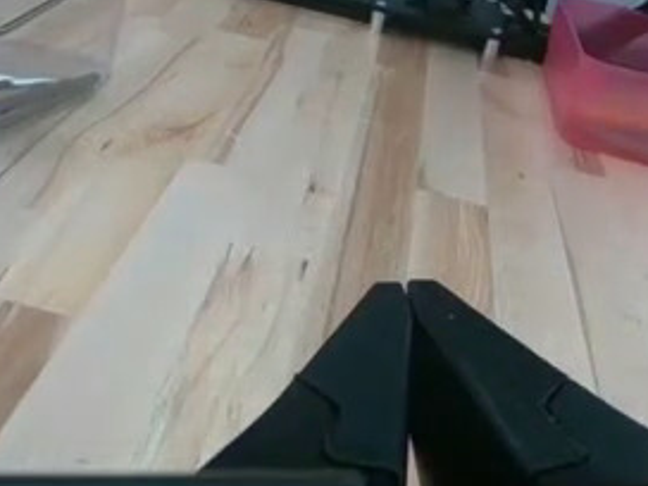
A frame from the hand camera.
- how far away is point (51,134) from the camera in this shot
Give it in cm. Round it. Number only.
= 46
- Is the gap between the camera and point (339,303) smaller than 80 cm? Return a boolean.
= true
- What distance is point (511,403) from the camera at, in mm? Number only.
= 70
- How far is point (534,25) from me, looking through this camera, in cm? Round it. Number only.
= 75
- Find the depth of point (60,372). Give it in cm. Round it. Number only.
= 31
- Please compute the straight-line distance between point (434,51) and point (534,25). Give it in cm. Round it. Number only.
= 12
